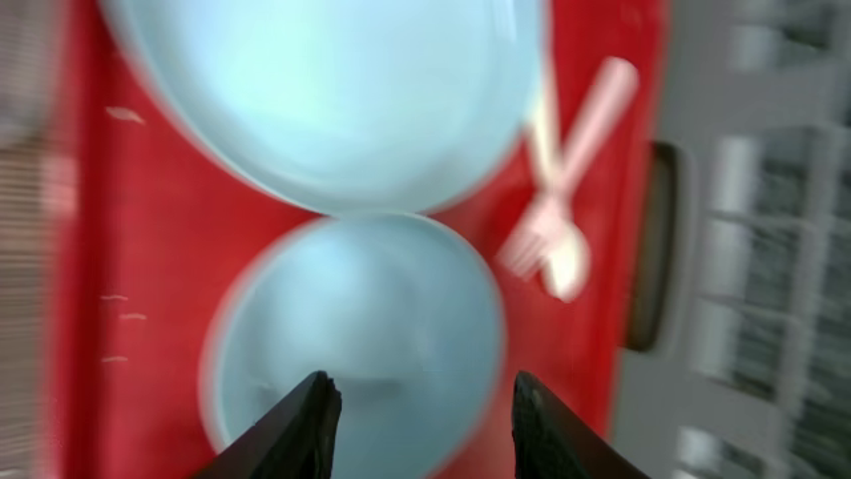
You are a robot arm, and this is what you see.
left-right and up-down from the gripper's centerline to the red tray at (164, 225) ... left: 102 mm and up: 4 mm
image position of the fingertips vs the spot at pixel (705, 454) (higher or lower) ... higher
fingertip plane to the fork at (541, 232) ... 144 mm
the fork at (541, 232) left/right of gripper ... right
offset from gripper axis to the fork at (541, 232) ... right: 64 mm and down: 28 mm
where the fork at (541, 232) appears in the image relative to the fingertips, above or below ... above
